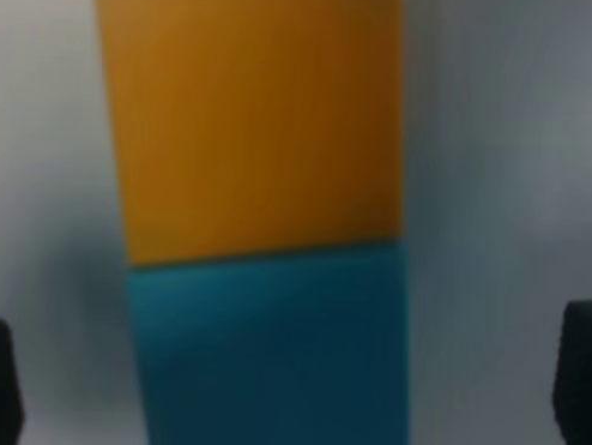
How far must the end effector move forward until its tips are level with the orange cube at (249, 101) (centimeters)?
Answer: 0.8 cm.
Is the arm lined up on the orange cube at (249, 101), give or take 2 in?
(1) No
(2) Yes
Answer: 2
